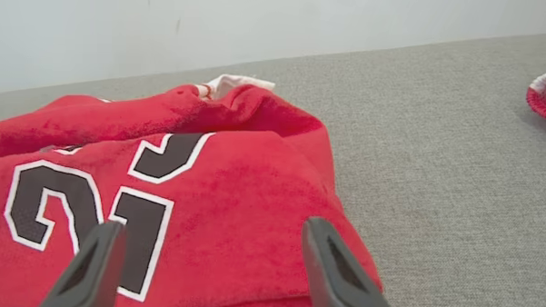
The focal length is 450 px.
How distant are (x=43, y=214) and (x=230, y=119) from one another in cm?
10.0

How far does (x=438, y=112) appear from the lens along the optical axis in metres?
0.33

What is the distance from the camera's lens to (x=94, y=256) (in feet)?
0.30

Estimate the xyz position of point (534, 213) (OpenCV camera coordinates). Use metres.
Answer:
(0.135, 0.032, 0.239)

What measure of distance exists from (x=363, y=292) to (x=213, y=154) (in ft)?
0.35

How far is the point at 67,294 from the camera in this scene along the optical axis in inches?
3.12

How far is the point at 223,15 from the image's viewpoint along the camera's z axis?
24.97 inches

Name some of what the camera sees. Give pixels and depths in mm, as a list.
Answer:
- jersey [193,205]: 177 mm

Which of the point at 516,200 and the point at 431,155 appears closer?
the point at 516,200

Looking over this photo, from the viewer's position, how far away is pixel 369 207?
250mm

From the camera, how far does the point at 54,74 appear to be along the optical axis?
2.195 ft

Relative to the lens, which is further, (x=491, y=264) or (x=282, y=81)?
(x=282, y=81)

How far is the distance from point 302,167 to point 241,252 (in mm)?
43

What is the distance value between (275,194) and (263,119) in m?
0.07

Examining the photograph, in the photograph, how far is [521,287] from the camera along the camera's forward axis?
0.20m

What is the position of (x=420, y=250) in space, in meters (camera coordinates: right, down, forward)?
(0.073, 0.048, 0.223)

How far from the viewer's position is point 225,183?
178mm

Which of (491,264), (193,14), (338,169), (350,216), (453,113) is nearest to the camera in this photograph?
(491,264)
